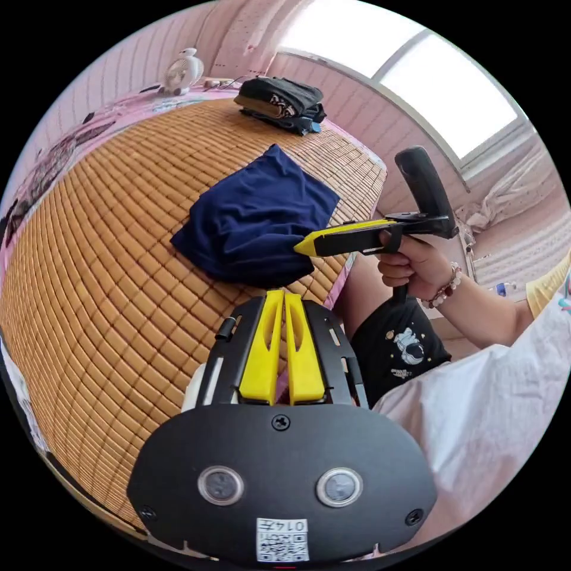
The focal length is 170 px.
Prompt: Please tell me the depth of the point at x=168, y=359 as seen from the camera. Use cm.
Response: I'd estimate 17.2 cm.

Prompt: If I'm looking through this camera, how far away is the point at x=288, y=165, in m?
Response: 0.321 m or so.

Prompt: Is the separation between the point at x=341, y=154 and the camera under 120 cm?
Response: Yes.

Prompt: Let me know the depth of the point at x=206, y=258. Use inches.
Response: Its depth is about 8.5 in.

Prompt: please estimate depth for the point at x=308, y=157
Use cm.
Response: The point at x=308, y=157 sits about 40.7 cm away.

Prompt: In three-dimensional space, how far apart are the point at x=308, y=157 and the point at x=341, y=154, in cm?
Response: Roughly 21.1 cm in a straight line.

